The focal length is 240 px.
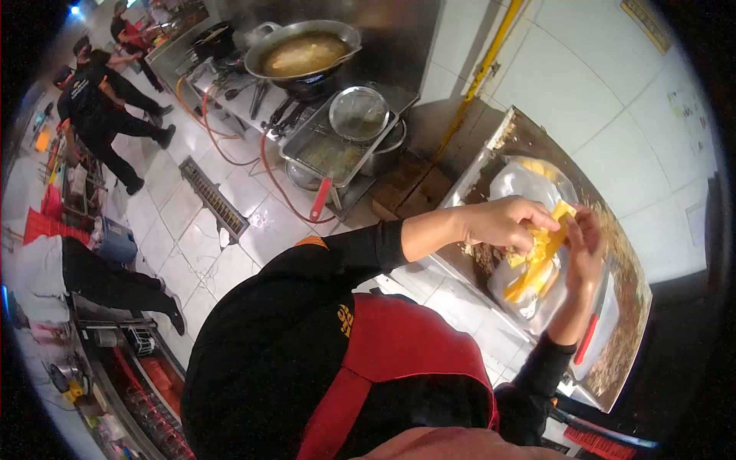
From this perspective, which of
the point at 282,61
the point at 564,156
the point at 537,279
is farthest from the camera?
the point at 282,61

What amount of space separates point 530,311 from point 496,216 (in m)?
0.31

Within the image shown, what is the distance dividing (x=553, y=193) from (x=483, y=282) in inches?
8.82

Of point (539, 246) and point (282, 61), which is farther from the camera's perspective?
point (282, 61)

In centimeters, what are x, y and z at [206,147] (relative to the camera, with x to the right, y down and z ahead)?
(-138.1, -73.5, 165.2)

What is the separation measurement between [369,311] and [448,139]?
3.474ft

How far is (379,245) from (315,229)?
3.810 feet

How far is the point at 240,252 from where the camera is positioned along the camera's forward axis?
139.1cm

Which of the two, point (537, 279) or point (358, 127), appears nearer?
point (537, 279)

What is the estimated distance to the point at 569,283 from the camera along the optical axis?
215mm

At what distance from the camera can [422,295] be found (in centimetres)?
126.7

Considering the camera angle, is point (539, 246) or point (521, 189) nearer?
point (539, 246)

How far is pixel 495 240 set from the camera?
0.22 metres

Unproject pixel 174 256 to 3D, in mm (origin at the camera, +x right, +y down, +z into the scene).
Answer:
(-1435, 196, 1370)

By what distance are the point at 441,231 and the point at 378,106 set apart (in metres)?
0.71

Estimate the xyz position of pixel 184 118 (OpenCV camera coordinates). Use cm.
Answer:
(-174.4, -110.4, 161.8)

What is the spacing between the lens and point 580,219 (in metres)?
0.22

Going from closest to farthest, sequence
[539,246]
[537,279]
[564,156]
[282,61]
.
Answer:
[539,246] → [537,279] → [564,156] → [282,61]

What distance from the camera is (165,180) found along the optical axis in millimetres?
1521

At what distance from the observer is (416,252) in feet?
0.91

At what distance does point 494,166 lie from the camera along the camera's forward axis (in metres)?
0.50

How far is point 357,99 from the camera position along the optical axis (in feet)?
2.68

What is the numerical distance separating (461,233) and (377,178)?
3.549ft
